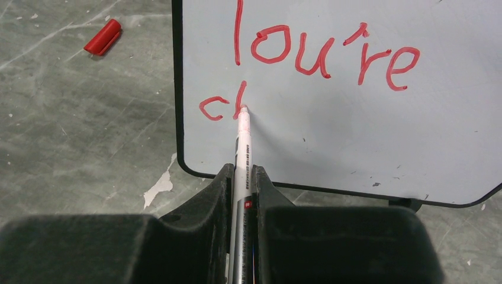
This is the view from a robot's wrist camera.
Tell me the width of the red lettering located at (281, 28) in the real world. Answer: I'd say 2.3 cm.
Estimate how far from the lens the red cap is. Answer: Looks like 25.3 cm.
